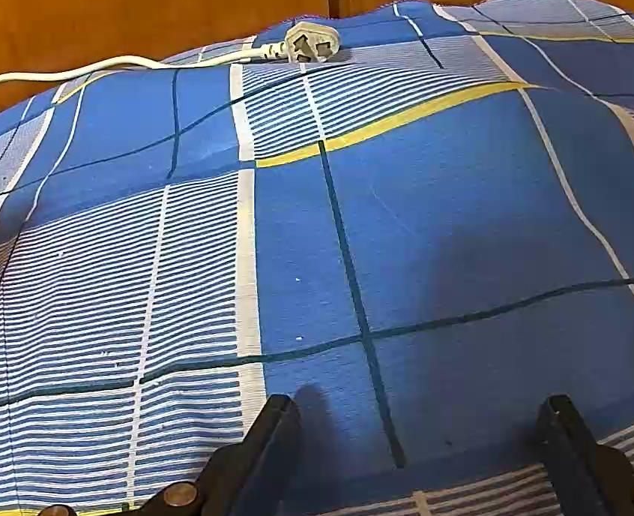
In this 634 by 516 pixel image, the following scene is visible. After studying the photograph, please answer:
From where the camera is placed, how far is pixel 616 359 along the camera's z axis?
0.381ft

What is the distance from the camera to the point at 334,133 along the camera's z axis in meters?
0.217

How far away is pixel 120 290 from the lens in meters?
0.174

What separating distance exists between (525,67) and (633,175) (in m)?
0.145

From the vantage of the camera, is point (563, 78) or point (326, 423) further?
point (563, 78)

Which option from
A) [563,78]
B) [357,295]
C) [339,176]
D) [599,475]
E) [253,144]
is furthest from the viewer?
[563,78]

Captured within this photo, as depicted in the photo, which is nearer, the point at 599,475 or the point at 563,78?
the point at 599,475

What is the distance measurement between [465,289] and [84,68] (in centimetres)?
36.4

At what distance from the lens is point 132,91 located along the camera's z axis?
0.933 feet

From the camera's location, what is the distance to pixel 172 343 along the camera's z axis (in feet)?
0.495

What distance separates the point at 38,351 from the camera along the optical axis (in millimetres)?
159

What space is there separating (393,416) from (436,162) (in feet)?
0.375

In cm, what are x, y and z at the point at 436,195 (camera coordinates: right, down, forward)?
(4.8, -2.6, 18.1)

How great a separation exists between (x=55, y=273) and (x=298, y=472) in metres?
0.149

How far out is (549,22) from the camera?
33.6cm

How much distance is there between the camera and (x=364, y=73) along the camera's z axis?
220mm

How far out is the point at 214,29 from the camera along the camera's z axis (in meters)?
0.389

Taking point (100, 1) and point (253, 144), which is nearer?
point (253, 144)

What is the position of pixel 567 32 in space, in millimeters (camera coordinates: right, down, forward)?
(204, -200, 319)

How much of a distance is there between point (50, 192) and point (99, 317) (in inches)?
4.90

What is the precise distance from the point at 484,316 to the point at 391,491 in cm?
6.3

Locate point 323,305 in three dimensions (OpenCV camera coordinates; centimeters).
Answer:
(0.2, 1.6, 15.2)

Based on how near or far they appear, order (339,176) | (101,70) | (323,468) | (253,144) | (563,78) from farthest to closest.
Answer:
(101,70) > (563,78) > (253,144) > (339,176) > (323,468)
